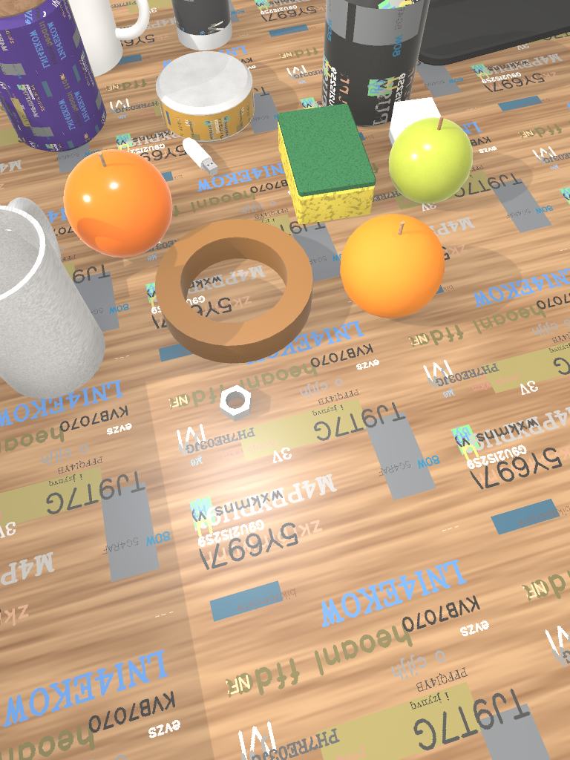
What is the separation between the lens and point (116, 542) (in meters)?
0.325

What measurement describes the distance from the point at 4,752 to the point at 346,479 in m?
0.231

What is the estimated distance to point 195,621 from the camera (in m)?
0.304

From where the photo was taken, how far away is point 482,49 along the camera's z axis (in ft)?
1.736

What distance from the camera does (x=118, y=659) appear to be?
0.296 m

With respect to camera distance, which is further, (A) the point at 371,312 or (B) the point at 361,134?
(B) the point at 361,134

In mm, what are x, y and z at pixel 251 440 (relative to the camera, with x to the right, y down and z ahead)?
(-22, 39, 353)

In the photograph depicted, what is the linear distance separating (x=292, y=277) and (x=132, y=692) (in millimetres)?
271

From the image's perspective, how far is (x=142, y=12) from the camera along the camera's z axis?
509 mm

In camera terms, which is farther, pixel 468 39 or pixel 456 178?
pixel 468 39

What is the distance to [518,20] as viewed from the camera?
1.795 ft

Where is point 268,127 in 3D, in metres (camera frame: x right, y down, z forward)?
(-0.015, -0.230, 0.493)

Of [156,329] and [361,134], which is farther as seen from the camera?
[361,134]

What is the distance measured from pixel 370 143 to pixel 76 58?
251 mm

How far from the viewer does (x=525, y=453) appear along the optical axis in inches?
13.65

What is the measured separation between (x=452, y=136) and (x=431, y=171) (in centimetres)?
2.9

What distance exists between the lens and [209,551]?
1.055ft
